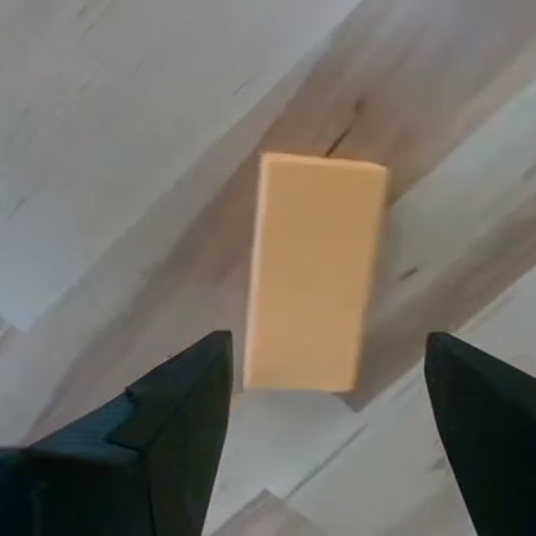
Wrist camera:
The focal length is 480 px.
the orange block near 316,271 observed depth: 5 inches
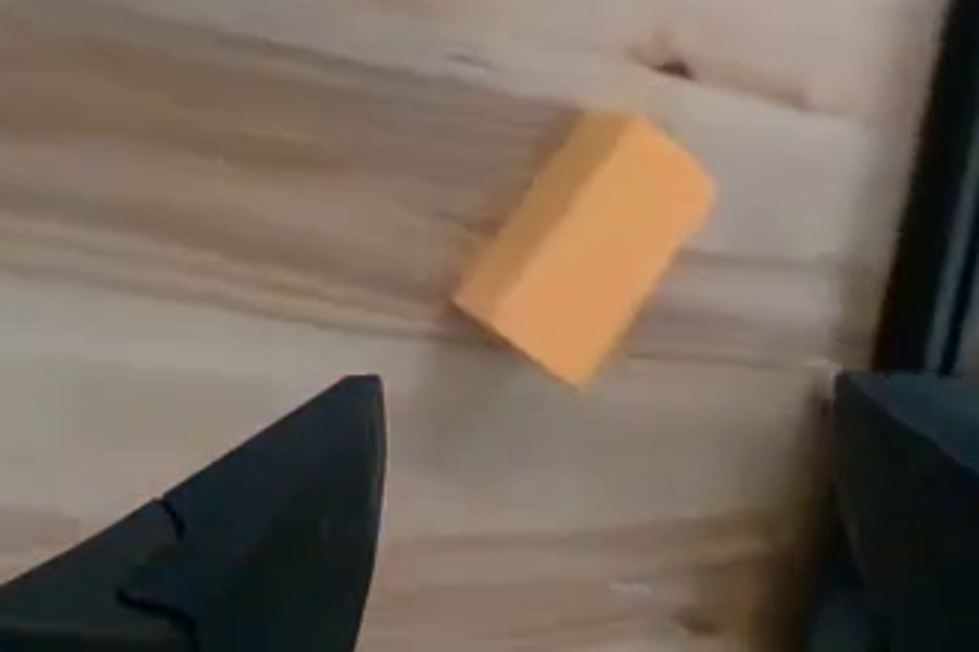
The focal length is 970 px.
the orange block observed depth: 9 inches
